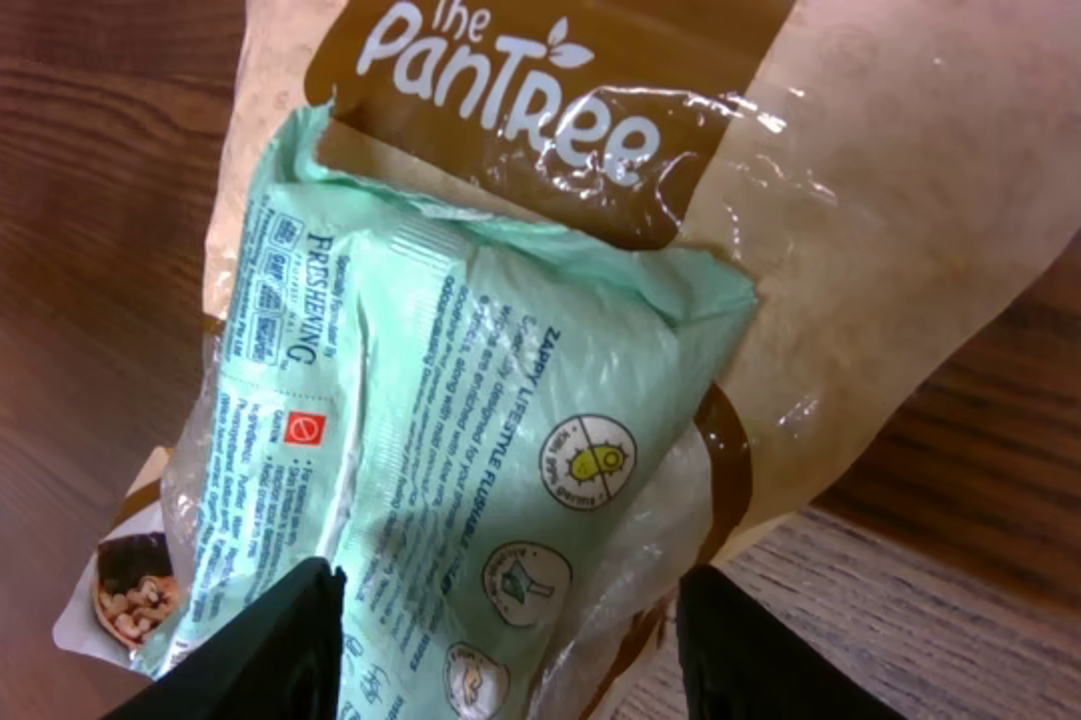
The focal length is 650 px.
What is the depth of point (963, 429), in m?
0.095
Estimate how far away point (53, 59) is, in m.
0.231
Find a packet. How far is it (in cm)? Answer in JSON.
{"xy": [475, 359], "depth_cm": 8.6}
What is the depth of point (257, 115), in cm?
12.1
